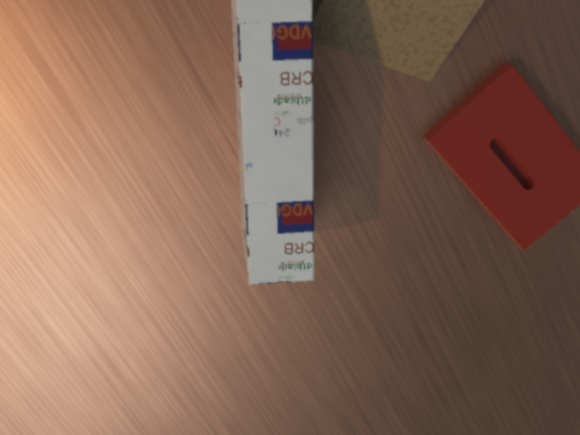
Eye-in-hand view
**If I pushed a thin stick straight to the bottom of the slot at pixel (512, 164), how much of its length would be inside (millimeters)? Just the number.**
7

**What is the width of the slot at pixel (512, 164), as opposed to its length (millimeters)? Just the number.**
7

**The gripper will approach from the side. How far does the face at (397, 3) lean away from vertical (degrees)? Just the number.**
58

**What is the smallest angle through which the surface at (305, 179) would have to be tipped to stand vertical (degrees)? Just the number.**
89

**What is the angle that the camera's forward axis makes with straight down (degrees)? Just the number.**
21

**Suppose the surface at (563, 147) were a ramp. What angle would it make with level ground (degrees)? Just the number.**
0

